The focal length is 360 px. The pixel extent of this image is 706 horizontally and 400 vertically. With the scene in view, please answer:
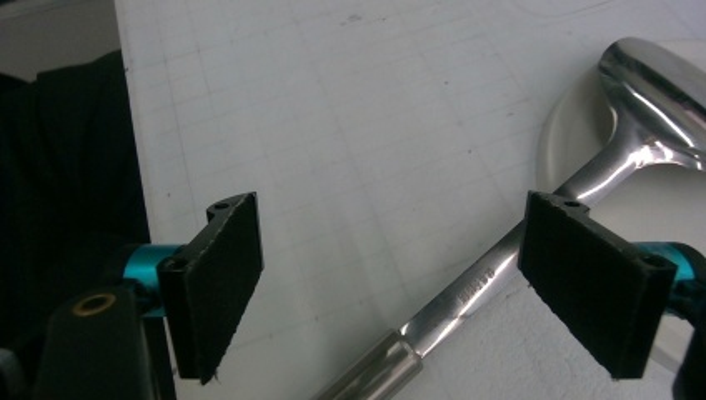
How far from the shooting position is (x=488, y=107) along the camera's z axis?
0.227m

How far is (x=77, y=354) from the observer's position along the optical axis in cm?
5.0

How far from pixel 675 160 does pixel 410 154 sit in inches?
5.16

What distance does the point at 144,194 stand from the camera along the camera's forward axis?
210 millimetres

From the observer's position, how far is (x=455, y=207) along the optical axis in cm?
20.3

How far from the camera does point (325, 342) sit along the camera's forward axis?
17.9cm

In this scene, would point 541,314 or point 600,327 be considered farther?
point 541,314

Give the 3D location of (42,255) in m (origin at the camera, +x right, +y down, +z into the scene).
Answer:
(-0.272, 0.049, 0.315)

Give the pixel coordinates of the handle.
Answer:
(465,292)

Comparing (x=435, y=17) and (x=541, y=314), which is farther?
(x=435, y=17)

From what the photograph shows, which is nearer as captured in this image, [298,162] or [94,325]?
[94,325]

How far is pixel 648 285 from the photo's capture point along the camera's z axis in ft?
0.211

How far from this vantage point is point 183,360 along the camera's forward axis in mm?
70

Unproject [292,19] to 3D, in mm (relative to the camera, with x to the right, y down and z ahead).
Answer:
(-44, -130, 261)

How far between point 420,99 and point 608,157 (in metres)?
0.108

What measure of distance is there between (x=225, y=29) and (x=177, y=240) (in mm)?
157

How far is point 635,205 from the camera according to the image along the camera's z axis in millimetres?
188

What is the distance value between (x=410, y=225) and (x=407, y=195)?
0.018 metres
